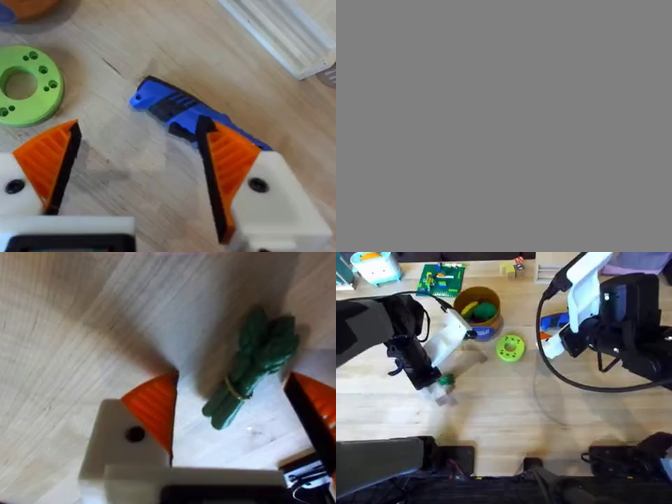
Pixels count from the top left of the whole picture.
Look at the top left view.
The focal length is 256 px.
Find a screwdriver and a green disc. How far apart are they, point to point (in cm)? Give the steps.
Screwdriver: at (190, 117), depth ~ 27.7 cm
Green disc: at (18, 84), depth ~ 28.9 cm
Offset across the image ~ 19.5 cm
Depth offset = 28.9 - 27.7 = 1.2 cm
Straight-line distance = sqrt(offset across the image**2 + depth offset**2) = sqrt(19.5**2 + 1.2**2) = 19.5 cm
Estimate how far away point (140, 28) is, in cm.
35.2
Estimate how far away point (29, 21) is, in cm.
31.7
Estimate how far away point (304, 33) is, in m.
0.359
